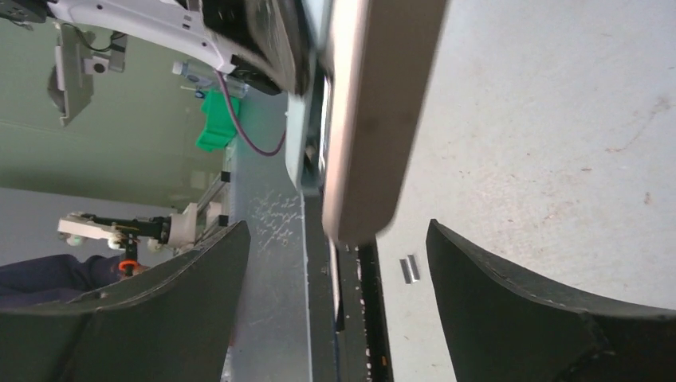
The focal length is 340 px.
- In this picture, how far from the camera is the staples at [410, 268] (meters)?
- 0.34 meters
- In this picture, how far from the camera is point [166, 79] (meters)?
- 1.39 meters
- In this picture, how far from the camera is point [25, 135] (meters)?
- 1.44 meters
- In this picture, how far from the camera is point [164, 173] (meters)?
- 1.84 meters
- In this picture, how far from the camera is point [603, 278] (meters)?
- 0.21 meters
